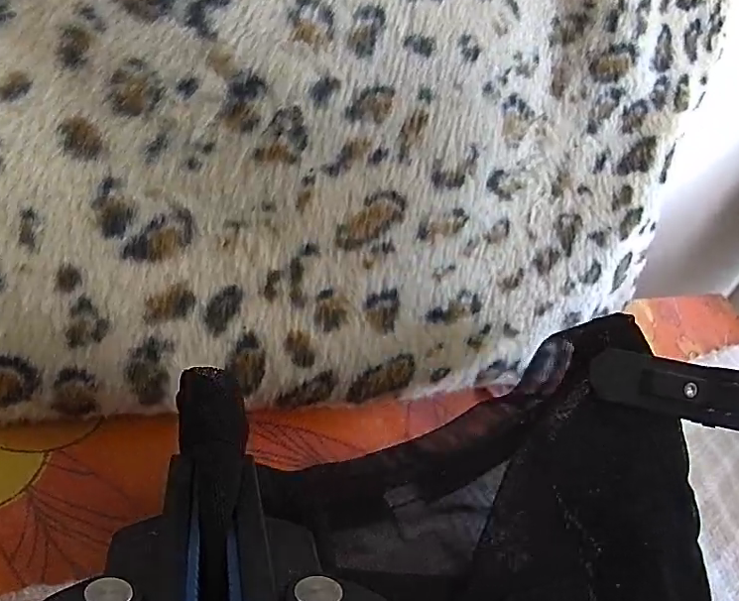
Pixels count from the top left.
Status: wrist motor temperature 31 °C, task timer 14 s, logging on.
[request] Need depth of pixel (x=233, y=194) from the camera. Use millimeters. Just the number.
[reply] 155
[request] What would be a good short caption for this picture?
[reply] Gripper handling sheer black fabric
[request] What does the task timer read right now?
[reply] 14 seconds
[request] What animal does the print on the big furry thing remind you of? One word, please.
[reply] Leopard
[request] Work out how far pixel (x=345, y=599) is from the camera's viewpoint. Use millimeters. Just the number.
[reply] 68
[request] Depth estimate for the large leopard-print plush cushion at (x=224, y=53), please. Use millimeters. Just the number.
[reply] 134
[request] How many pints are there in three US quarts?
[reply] There are six US pints in three US quarts.
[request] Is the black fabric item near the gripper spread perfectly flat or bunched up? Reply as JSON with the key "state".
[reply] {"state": "bunched up"}
